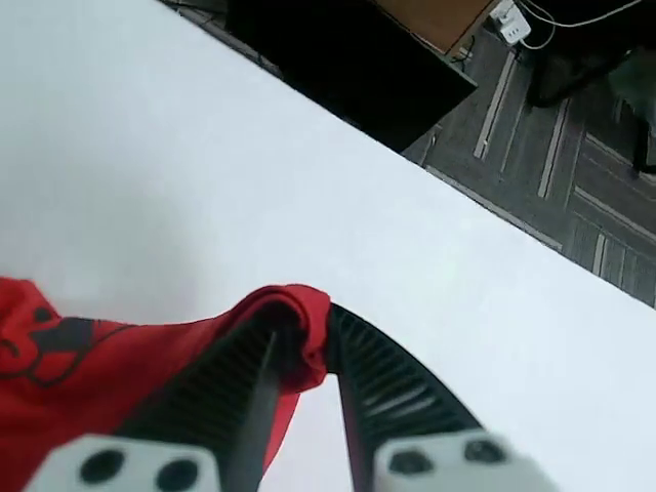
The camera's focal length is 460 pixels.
Query: Compare pixel (377, 285) with pixel (627, 231): which one is closer to the camera?
Result: pixel (377, 285)
Query: In this picture, how far from the camera is pixel (173, 403)? I need it in cm.
Result: 9.1 centimetres
Query: Please report the distance between the lens and pixel (128, 36). I need it in cm.
Result: 31.8 centimetres
Query: depth from camera for pixel (322, 256)
I need it in cm.
Result: 31.0 centimetres
